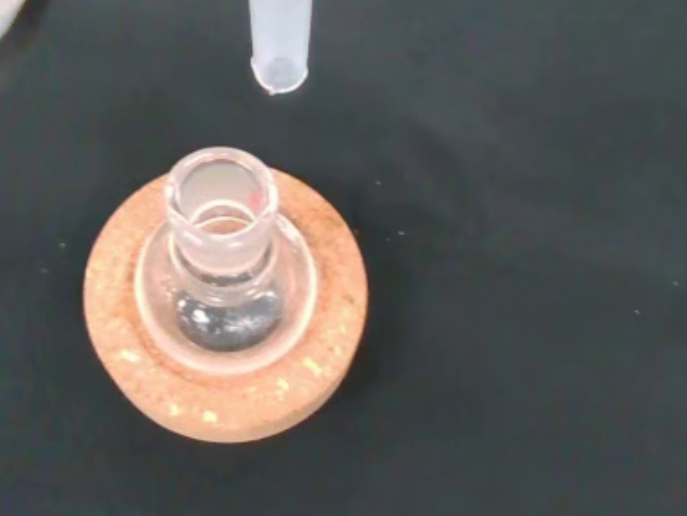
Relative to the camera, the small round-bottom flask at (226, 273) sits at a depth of 10.7 in.
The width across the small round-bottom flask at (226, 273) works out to 1.9 in.
